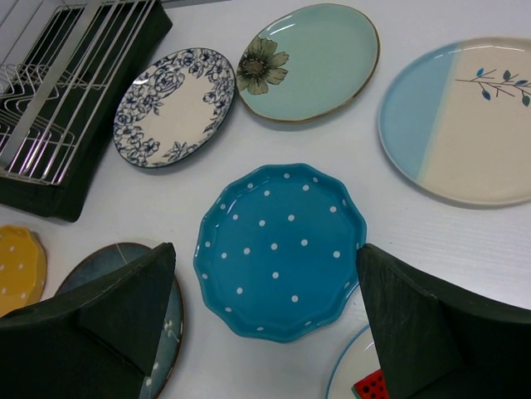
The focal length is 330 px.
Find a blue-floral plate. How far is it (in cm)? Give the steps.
Pixel: (174, 107)
Opposite edges: (120, 153), (228, 62)
Apparent size = sqrt((228 - 120)^2 + (153 - 62)^2) = 141 px
Real size: about 21.4 cm
Depth = focal length * real size / apparent size = 330 * 21.4 / 141 = 50.1 cm
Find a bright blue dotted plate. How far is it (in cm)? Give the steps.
Pixel: (283, 233)
Opposite edges: (264, 339), (295, 163)
Apparent size = sqrt((295 - 264)^2 + (339 - 163)^2) = 179 px
Real size: about 19.4 cm
Depth = focal length * real size / apparent size = 330 * 19.4 / 179 = 35.8 cm
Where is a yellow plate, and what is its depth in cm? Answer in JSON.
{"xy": [22, 258], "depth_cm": 50.4}
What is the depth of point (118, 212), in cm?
48.0
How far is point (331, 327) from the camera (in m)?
0.33
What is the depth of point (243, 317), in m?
0.35
